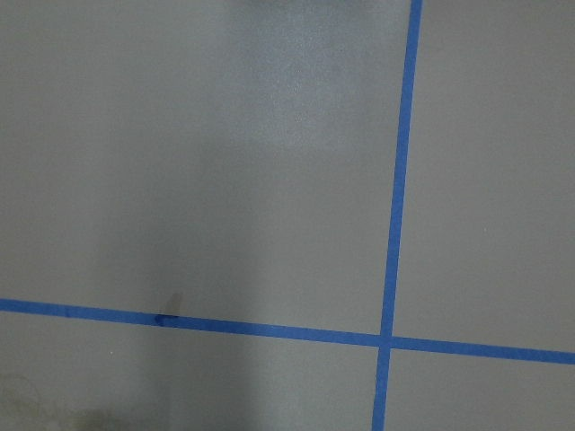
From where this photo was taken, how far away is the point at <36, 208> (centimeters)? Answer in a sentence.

Relative to the camera, the point at <36, 208> sits at a depth of 35.0 cm.

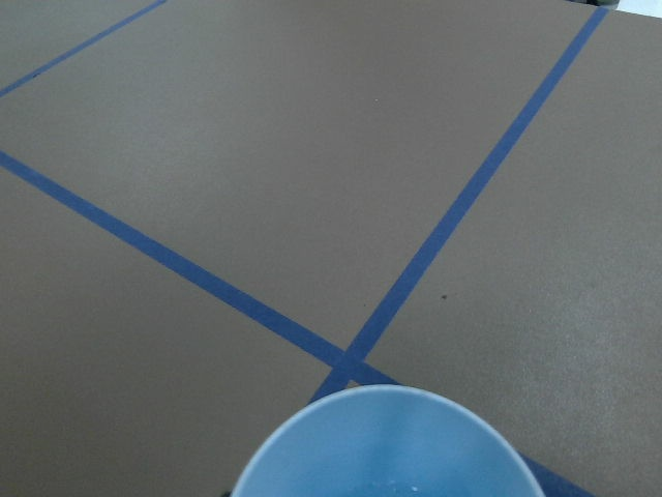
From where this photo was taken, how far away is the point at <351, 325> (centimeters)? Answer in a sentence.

Relative to the camera, the point at <351, 325> sits at a depth of 23.6 cm.

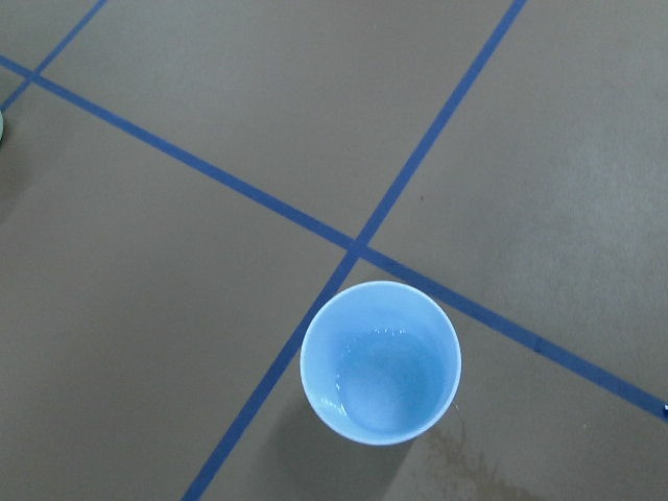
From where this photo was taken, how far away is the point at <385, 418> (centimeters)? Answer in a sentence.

Relative to the camera, the point at <385, 418> sits at a depth of 29.6 cm.

